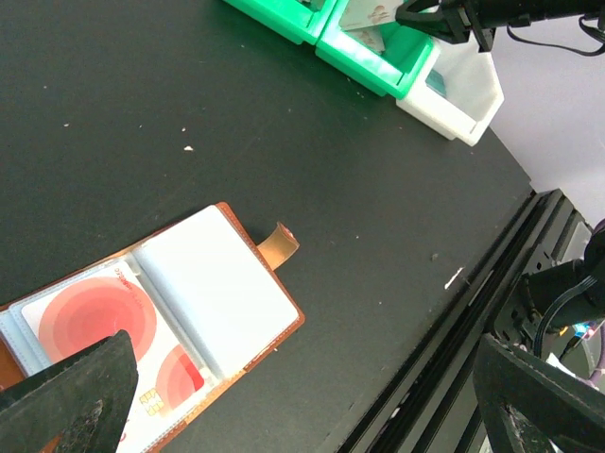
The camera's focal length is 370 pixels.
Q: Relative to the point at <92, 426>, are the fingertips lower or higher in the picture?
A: higher
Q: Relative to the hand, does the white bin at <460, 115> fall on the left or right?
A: right
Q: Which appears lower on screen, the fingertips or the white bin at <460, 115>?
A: the fingertips
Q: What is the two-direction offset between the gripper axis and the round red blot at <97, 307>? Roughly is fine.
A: left: 0.11m and down: 0.05m
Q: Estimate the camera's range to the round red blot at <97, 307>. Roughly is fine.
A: 0.19m
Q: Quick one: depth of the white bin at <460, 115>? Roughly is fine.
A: 0.45m
